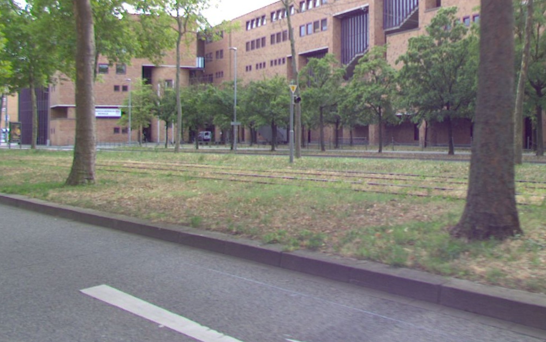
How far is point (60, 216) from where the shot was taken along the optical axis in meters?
10.4

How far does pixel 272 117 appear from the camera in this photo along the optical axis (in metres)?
43.7

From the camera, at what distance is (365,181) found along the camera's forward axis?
15.5 m

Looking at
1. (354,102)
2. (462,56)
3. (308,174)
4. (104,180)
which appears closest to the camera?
(104,180)

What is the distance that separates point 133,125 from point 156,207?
7426 cm

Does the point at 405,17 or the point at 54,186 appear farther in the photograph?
the point at 405,17

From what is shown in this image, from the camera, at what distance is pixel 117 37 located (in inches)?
1613

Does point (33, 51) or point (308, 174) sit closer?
point (308, 174)

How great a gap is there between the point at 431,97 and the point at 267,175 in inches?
633

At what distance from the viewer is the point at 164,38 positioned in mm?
43687

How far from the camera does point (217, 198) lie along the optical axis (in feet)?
37.9

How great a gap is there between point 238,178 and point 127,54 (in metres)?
29.9

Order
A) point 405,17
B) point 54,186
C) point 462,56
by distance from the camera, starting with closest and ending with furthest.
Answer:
point 54,186
point 462,56
point 405,17

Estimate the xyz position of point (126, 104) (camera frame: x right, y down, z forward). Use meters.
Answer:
(-20.40, -9.44, 81.95)

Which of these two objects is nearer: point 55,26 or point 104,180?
point 104,180

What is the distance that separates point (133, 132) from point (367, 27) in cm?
3812

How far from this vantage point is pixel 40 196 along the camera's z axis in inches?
494

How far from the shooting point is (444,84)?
115ft

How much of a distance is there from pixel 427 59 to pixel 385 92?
6765 millimetres

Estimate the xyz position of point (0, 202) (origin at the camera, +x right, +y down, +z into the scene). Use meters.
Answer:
(-5.64, 0.59, 12.73)

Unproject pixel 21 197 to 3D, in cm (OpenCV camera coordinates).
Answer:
(-527, 51, 1281)

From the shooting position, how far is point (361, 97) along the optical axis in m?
35.7

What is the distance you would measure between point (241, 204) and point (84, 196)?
3836mm
